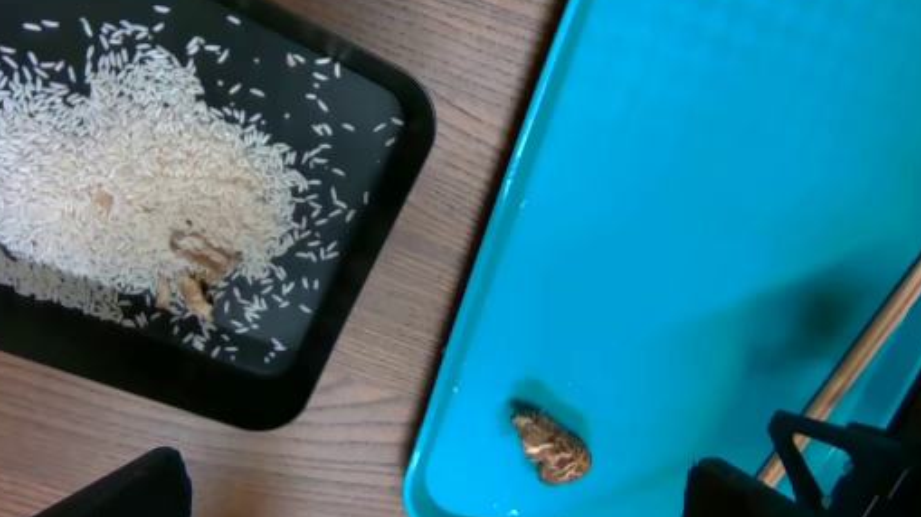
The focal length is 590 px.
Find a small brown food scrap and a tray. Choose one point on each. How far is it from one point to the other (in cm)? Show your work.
Small brown food scrap: pixel (556, 451), depth ≈ 33.1 cm
Tray: pixel (773, 116), depth ≈ 31.6 cm
Offset across the image ≈ 21.8 cm
Depth offset = 33.1 - 31.6 = 1.5 cm
Straight-line distance = √(offset across the image² + depth offset²) = √(21.8² + 1.5²) = 21.9 cm
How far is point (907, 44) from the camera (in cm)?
31.5
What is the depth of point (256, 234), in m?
0.290
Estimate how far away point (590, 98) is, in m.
0.299
